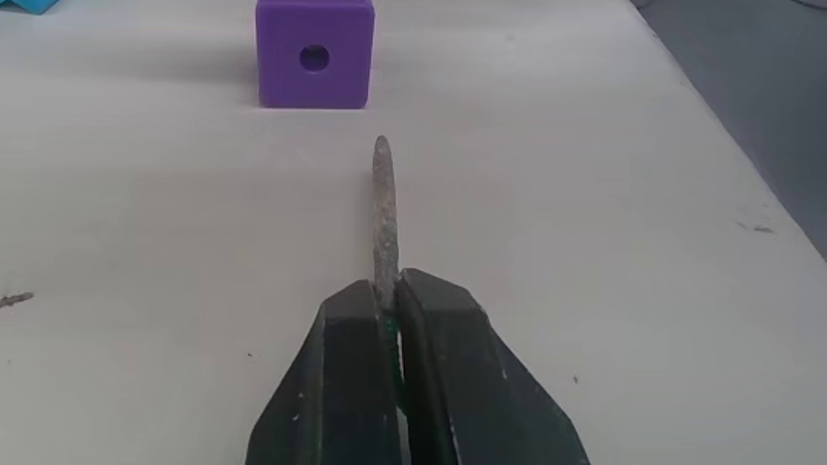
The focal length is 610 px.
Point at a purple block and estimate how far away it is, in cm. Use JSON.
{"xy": [314, 14], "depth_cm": 14.7}
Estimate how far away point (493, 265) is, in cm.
12.4
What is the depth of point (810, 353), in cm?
11.1
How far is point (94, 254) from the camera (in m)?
0.122
